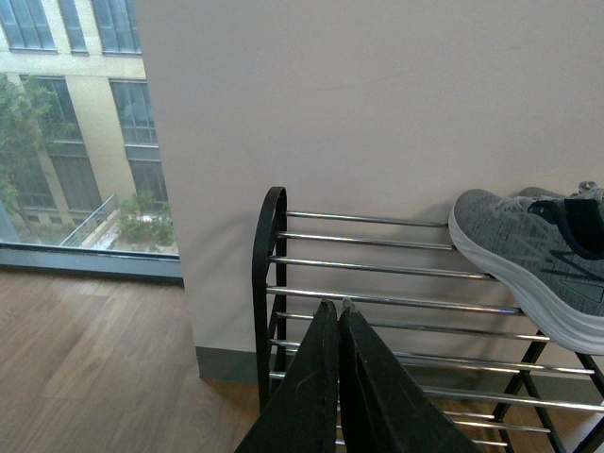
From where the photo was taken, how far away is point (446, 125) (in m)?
0.497

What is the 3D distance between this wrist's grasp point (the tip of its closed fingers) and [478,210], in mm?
422

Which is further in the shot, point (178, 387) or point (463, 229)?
point (178, 387)

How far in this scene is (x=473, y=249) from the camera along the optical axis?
443 millimetres

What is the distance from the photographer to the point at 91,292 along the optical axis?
44.20 inches

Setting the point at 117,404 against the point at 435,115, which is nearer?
the point at 435,115

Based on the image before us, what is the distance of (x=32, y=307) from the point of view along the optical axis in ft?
3.494

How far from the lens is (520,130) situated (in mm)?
492

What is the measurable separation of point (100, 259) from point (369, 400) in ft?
4.310

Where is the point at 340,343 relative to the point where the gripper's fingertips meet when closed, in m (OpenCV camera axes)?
(-0.001, 0.003, -0.020)

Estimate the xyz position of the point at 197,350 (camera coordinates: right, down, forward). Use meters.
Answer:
(-0.221, 0.253, 0.799)

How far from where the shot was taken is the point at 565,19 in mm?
421

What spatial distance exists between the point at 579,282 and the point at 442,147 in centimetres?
25.3

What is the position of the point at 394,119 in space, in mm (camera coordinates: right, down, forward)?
(124, -149, 499)

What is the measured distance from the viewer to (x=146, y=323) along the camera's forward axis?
1.011 metres

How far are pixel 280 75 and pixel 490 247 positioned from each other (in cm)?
32.8

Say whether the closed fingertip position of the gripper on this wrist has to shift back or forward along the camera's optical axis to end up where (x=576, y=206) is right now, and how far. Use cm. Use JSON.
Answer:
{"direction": "forward", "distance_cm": 25.2}

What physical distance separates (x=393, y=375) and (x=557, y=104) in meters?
0.537

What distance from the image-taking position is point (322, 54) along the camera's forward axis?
463mm

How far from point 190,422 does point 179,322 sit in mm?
301

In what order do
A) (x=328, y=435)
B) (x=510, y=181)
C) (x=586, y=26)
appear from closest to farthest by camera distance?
1. (x=328, y=435)
2. (x=586, y=26)
3. (x=510, y=181)

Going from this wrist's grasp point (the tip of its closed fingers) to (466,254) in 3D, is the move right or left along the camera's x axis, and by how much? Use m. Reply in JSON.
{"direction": "right", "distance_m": 0.190}

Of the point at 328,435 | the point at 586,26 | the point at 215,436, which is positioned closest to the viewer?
the point at 328,435

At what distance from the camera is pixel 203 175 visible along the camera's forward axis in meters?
0.565

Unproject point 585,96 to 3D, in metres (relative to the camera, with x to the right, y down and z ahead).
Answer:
(0.353, -0.168, 0.463)

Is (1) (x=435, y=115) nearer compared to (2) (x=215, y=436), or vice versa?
(1) (x=435, y=115)

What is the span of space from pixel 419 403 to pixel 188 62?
1.672 ft
